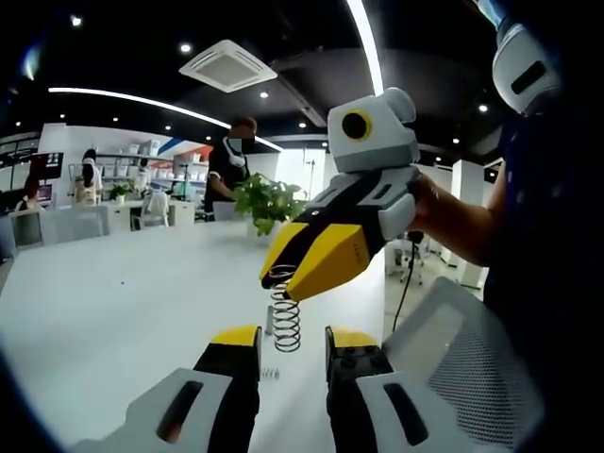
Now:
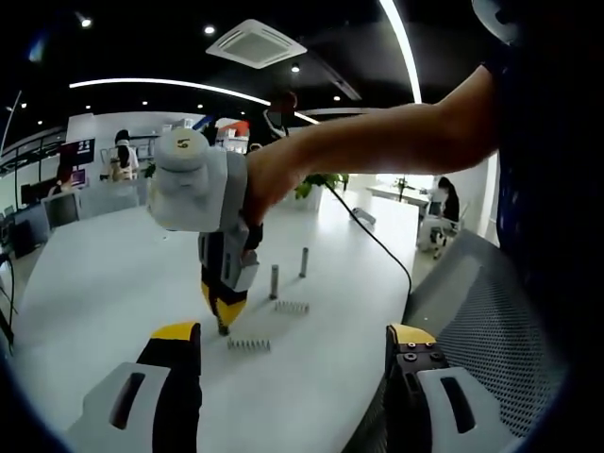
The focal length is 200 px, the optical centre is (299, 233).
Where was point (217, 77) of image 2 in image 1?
[187, 99]
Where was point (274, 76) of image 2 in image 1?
[242, 101]
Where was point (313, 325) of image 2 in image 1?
[287, 390]
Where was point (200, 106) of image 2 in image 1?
[168, 127]
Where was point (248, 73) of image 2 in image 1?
[217, 96]
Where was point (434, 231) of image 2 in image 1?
[398, 254]
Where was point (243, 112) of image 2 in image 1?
[208, 137]
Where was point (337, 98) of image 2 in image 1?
[302, 125]
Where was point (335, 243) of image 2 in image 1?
hidden
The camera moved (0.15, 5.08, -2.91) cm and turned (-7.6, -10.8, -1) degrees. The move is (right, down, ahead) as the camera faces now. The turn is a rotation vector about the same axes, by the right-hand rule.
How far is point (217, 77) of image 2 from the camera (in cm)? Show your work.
In image 1: (187, 99)
Lens distortion: too large to triangulate
Estimated depth: about 292.6 cm
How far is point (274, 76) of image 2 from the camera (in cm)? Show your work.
In image 1: (242, 101)
Lens distortion: too large to triangulate
Estimated depth: about 322.6 cm
